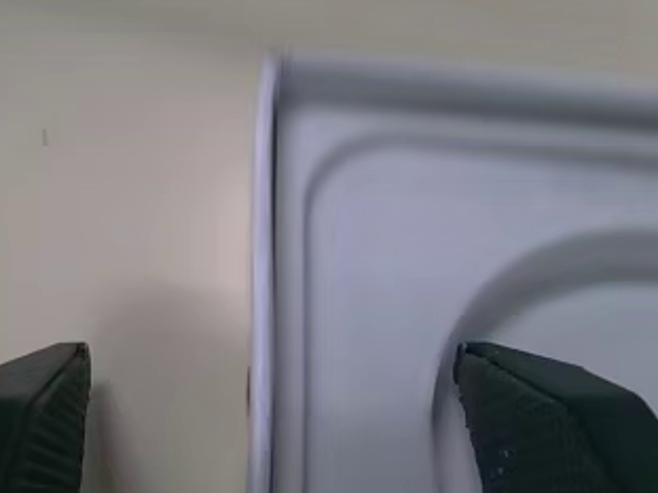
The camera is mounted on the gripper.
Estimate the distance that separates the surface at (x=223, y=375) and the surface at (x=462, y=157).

about 4.4 cm

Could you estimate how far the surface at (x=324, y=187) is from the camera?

about 11.1 cm

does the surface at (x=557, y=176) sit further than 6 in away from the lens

no

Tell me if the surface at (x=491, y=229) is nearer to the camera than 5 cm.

no

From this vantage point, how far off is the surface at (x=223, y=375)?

about 10.1 cm

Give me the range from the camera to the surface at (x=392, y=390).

about 10.1 cm

